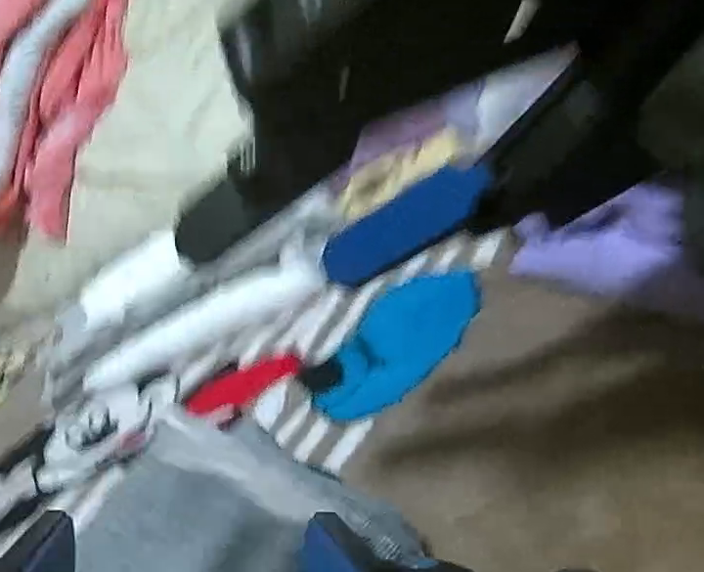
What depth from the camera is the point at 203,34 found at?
75.5cm

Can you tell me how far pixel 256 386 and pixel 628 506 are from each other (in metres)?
0.228

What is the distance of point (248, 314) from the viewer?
0.451 meters

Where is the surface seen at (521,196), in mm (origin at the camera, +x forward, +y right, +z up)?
(189, 45, 24)

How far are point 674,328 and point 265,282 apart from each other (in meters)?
0.273

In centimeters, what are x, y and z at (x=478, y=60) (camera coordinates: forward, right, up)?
(13.7, 2.6, 4.4)

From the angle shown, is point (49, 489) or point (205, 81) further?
point (205, 81)

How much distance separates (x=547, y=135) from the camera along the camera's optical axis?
18.4 cm

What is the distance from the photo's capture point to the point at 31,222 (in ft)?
2.763

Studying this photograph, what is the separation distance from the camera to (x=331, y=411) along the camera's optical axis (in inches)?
12.13

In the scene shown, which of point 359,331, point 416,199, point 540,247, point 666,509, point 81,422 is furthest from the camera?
point 81,422

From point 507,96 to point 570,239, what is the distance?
0.070 m

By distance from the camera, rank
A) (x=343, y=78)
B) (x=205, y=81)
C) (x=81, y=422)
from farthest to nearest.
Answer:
(x=205, y=81) > (x=81, y=422) > (x=343, y=78)

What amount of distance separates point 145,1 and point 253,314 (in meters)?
0.546

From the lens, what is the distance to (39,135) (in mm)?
826

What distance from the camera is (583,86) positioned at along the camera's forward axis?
172 millimetres

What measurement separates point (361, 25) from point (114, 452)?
0.337 metres

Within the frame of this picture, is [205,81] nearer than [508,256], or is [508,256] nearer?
[508,256]

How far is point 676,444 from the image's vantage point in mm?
191

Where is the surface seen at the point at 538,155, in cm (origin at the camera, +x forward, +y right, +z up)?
(18.5, 5.0, 3.4)

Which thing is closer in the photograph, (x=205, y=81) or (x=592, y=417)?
(x=592, y=417)

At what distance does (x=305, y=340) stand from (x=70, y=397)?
0.210 metres

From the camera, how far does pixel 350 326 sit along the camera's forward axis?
371mm
